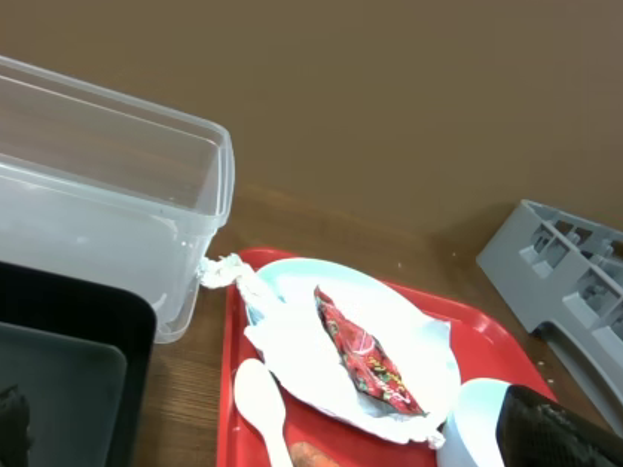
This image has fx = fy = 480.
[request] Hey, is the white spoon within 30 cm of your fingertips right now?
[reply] Yes.
